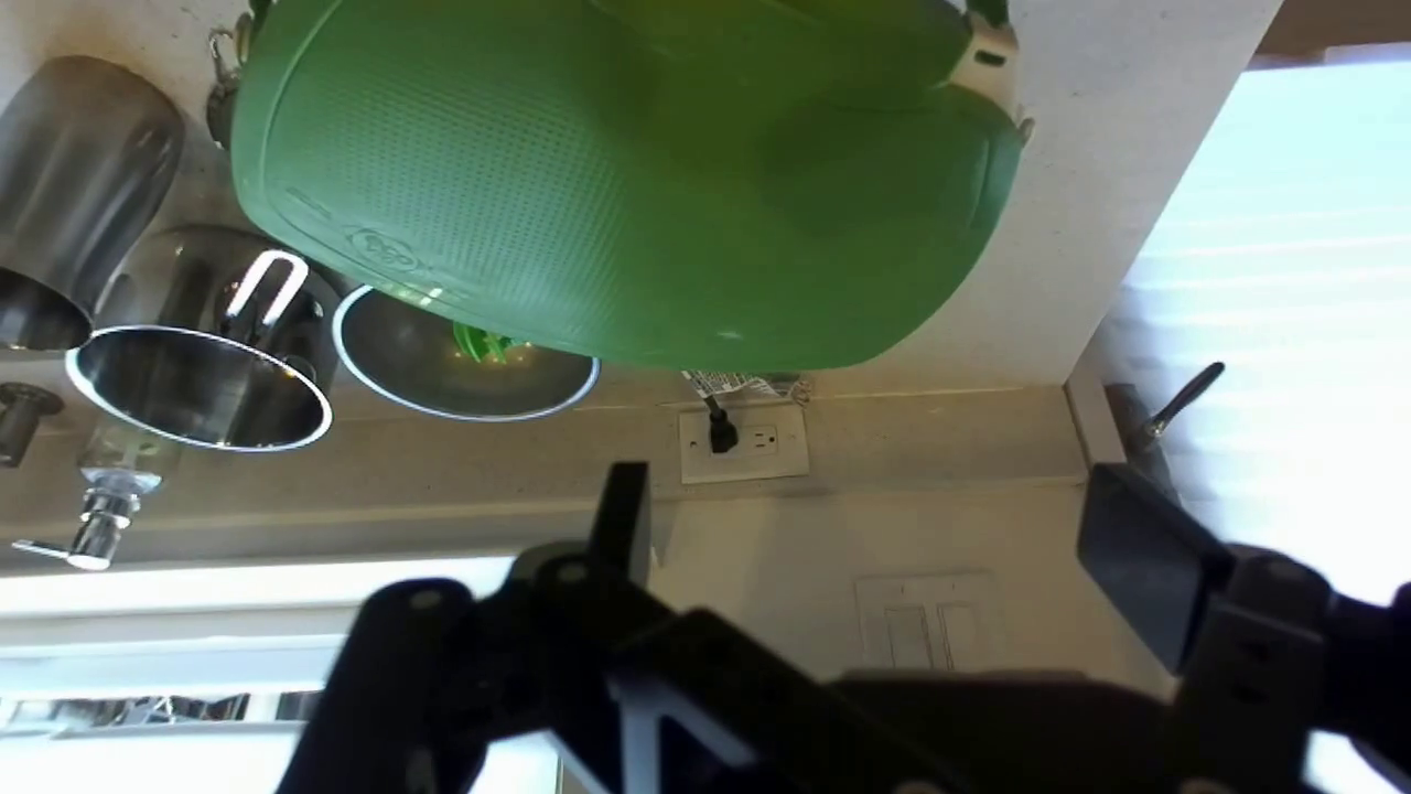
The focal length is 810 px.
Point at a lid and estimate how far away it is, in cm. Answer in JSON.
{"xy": [618, 189], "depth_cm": 26.0}
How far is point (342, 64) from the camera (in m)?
0.235
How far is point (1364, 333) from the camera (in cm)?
85.3
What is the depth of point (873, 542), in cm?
73.9
